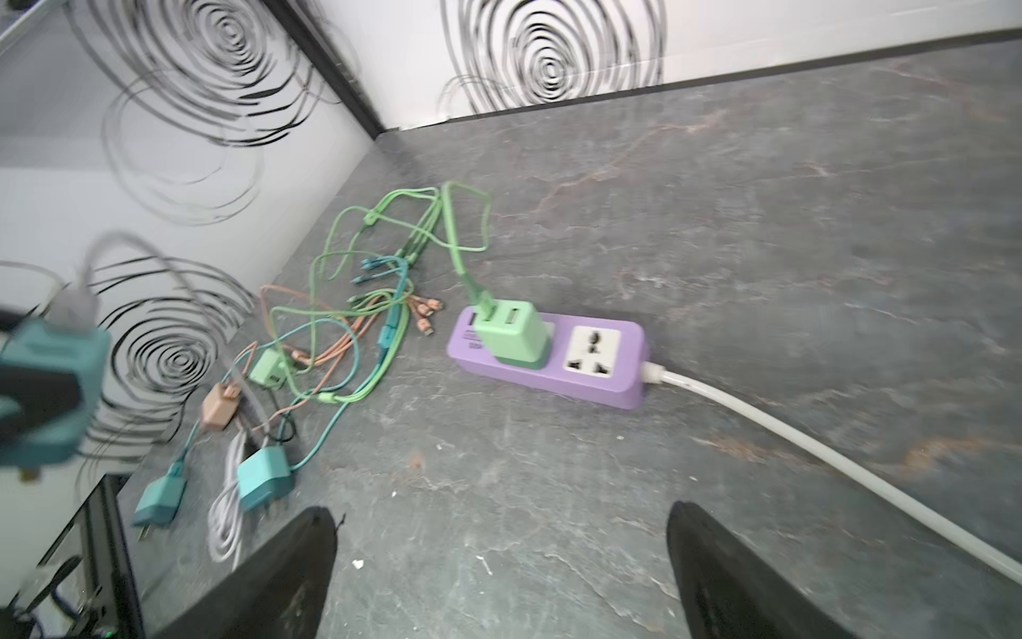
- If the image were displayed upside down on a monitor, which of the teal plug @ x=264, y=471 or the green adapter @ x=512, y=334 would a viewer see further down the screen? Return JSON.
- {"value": "the green adapter"}
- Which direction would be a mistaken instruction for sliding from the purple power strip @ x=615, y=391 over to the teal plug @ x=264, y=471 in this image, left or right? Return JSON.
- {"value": "right"}
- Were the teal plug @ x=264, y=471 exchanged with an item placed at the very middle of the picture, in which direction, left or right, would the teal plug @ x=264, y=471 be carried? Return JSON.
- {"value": "right"}
